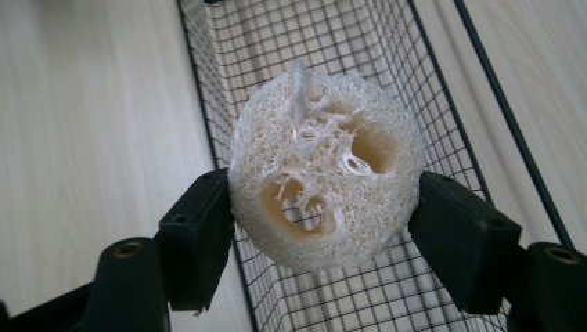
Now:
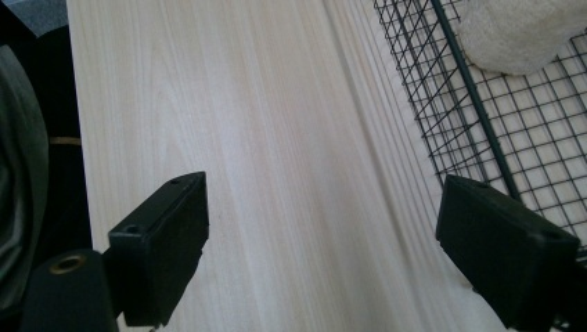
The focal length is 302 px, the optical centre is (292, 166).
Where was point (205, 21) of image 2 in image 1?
[105, 164]
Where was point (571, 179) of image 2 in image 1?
[393, 318]
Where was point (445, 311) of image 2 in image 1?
out of view
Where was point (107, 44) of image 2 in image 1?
[21, 184]
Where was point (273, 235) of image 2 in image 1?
out of view
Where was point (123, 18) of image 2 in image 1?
[35, 159]
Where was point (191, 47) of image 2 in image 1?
[93, 189]
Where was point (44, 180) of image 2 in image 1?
out of view
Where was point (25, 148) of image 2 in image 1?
out of view
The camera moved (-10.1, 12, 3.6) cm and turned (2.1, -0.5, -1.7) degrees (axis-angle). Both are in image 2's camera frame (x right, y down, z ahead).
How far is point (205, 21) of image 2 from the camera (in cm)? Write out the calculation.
Same point in image 1: (105, 164)
Lens distortion: small
Without the rotation = (105, 164) rotated by (-2.1, 0.5, 1.7) degrees = (109, 170)
Disparity in y = 170 − 21 = 149 px
Pixels from centre = 170 − 166 = 4 px
Depth = (focal length × move down − pixels from centre × move ahead) / disparity = (302 × 12 − 4 × 3.6) / 149 = (3624 − 14.4) / 149 = 3609.6 / 149 = 24.2 cm
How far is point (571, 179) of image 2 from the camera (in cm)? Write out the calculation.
Same point in image 1: (393, 318)
Lens distortion: small
Without the rotation = (393, 318) rotated by (-2.1, 0.5, 1.7) degrees = (393, 336)
Disparity in x = 393 − 571 = -178 px
Pixels from centre = 393 − 292 = 101 px
Depth = (focal length × move right − pixels from centre × move ahead) / disparity = (302 × (-10.1) − 101 × 3.6) / (-178) = (-3050.2 − 363.6) / (-178) = -3413.8 / (-178) = 19.2 cm
